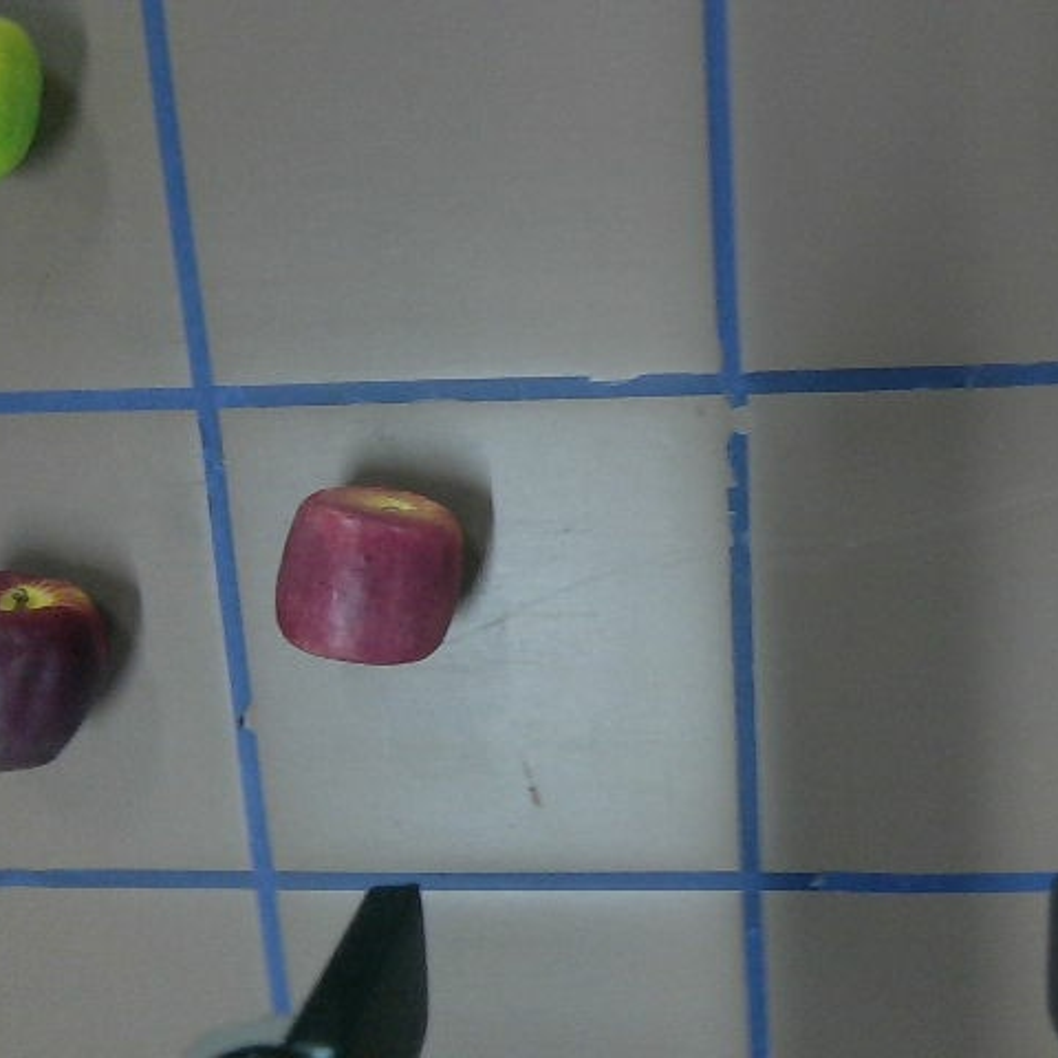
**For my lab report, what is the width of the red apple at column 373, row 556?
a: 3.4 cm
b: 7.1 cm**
b

